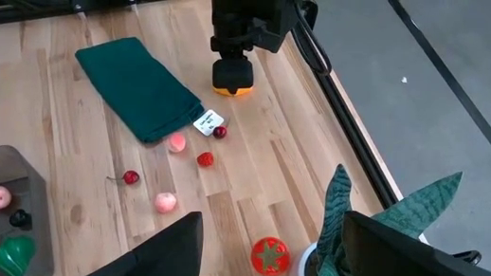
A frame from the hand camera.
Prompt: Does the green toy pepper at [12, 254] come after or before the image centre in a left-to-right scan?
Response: before

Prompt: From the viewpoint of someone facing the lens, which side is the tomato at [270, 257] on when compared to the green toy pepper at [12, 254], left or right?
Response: left

